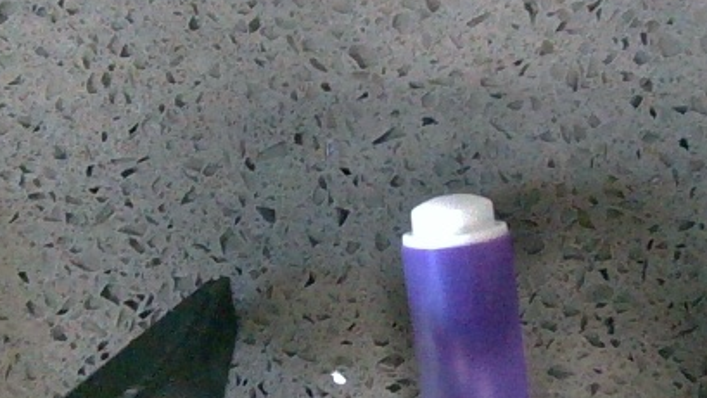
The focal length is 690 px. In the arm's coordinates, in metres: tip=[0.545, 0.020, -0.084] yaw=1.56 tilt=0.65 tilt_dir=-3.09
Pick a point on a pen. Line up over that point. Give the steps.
Pen: at (471, 390)
Going straight down, the gripper lands at: (474, 309)
Error right in the image ≈ -0.001 m
Error up in the image ≈ -0.010 m
Image right, in the arm's axes = (cos(yaw), sin(yaw)) = (cos(1.56), sin(1.56)) = (0.011, 1.000)
Image up, in the arm's axes = (-sin(yaw), cos(yaw)) = (-1.000, 0.011)
Move = error right * image right + error up * image up = -0.001 * (0.011, 1.000) + (-0.010) * (-1.000, 0.011) = (0.010, -0.001) m
Target = tip + move = (0.545, 0.020) + (0.010, -0.001) = (0.555, 0.019) m
Distance to move = sqrt(0.010^2 + (-0.001)^2) = 0.010 m
Already lined up (within 0.02 m)? 0.010 < 0.02, so yes
